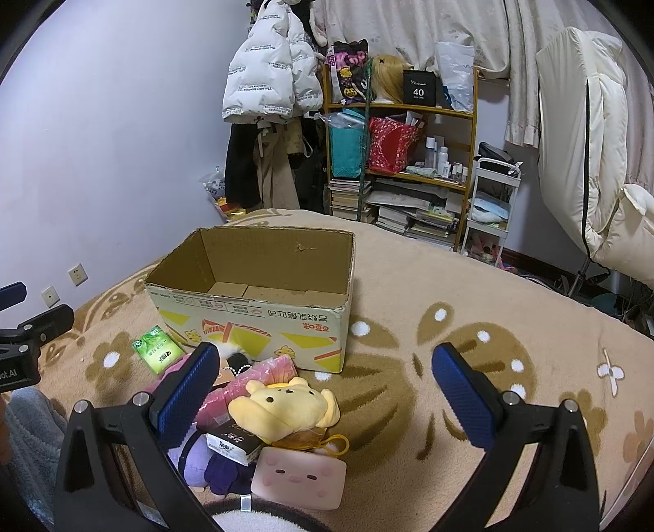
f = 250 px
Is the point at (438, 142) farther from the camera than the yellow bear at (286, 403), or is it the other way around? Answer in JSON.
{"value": "point at (438, 142)"}

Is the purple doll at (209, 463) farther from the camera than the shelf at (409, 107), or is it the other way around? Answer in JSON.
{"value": "shelf"}

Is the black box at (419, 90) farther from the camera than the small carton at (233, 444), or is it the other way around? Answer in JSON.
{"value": "black box"}

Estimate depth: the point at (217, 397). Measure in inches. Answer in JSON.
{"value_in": 8.6}

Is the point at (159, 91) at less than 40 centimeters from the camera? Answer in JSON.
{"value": false}

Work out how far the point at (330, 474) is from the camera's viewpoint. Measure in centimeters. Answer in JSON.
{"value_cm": 15.7}

